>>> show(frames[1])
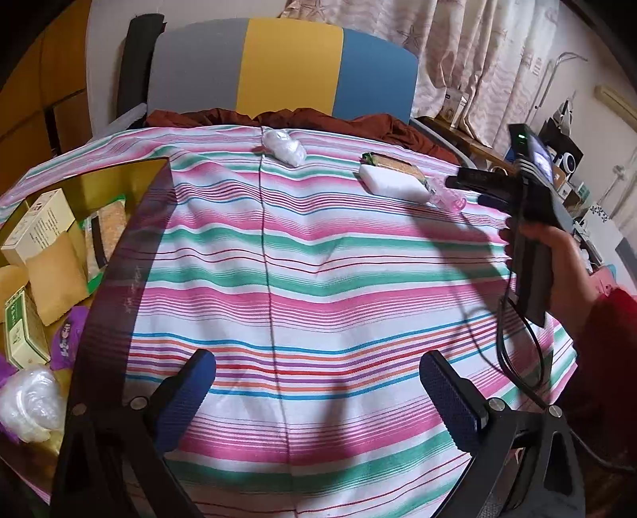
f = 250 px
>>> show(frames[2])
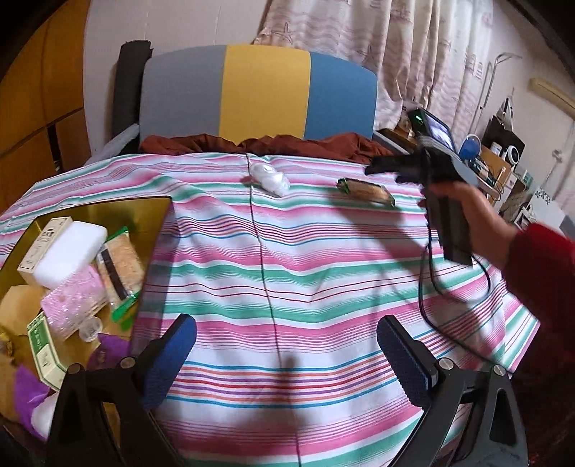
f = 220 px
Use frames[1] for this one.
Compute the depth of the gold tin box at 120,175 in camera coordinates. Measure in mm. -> 183 mm
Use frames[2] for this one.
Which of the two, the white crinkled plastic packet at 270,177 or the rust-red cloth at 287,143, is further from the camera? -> the rust-red cloth
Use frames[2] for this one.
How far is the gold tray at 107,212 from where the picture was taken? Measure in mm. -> 208 mm
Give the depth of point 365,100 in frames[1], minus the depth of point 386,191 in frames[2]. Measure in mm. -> 419 mm
